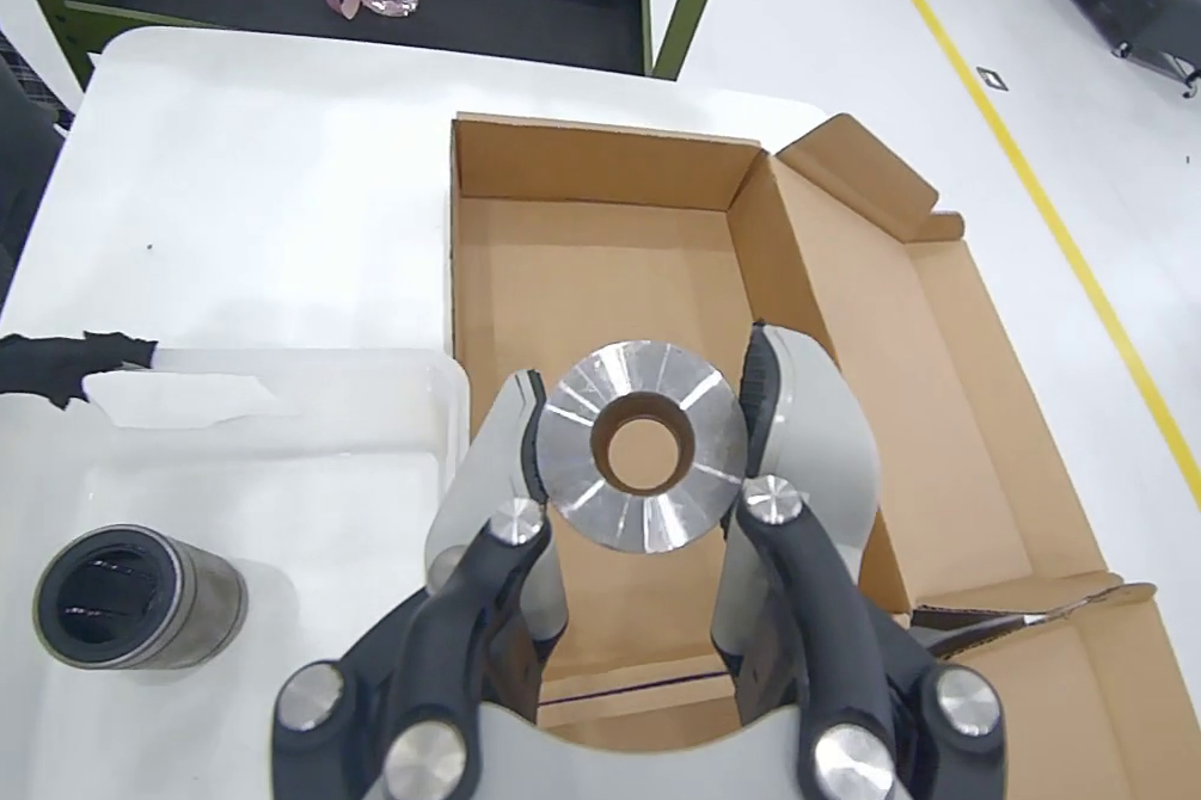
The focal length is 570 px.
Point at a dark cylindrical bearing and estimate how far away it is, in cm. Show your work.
Pixel: (129, 596)
Edges: (139, 527), (139, 668)
Size in the image = 668 - 527 = 141 px
Physical size: about 5.2 cm
Depth = focal length * physical size / size in the image = 570 * 5.2 / 141 = 21.0 cm
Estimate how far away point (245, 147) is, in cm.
37.4
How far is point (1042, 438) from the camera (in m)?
0.46
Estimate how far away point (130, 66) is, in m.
0.38
